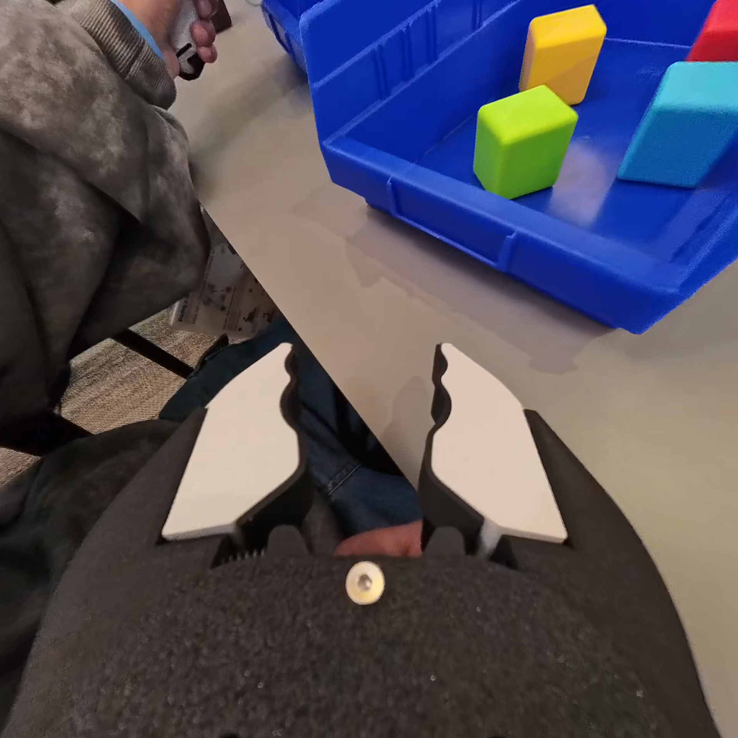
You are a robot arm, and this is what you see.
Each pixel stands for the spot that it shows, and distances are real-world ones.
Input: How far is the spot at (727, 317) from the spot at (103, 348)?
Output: 1708 millimetres
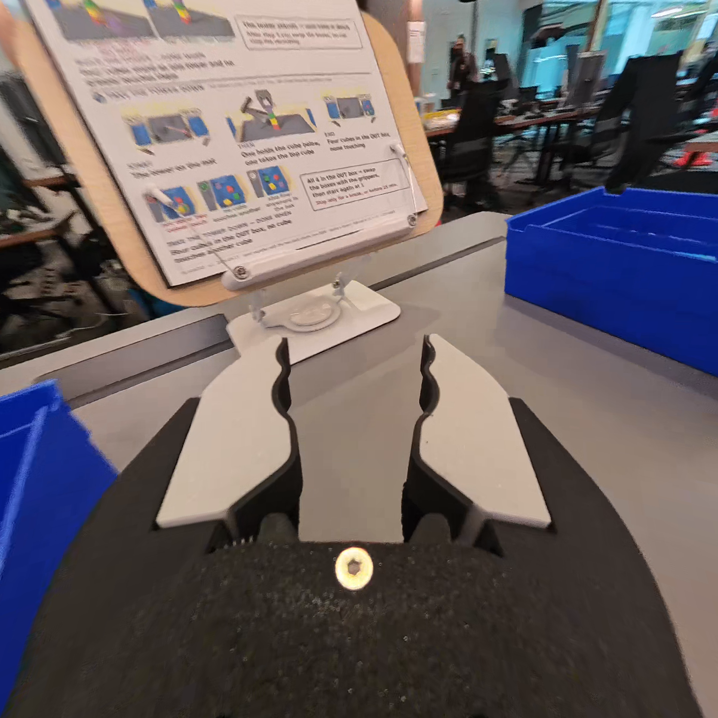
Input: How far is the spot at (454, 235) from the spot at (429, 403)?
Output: 659 millimetres
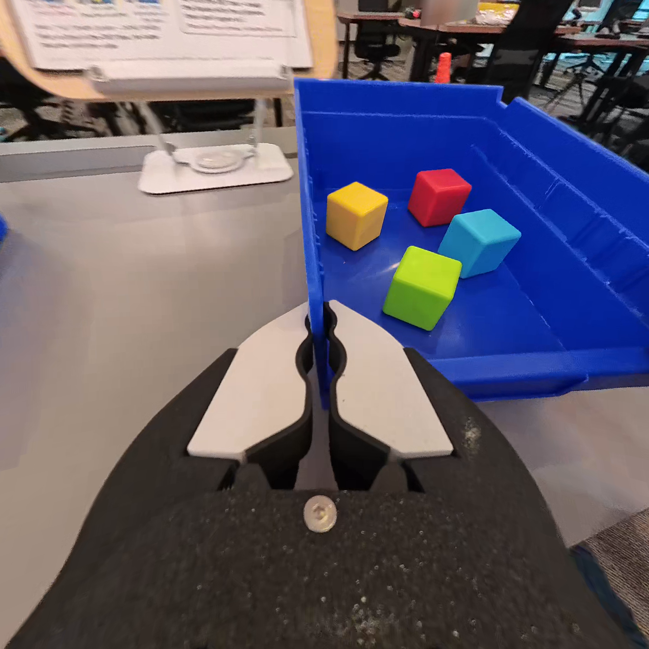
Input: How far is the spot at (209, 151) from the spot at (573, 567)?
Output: 607 millimetres
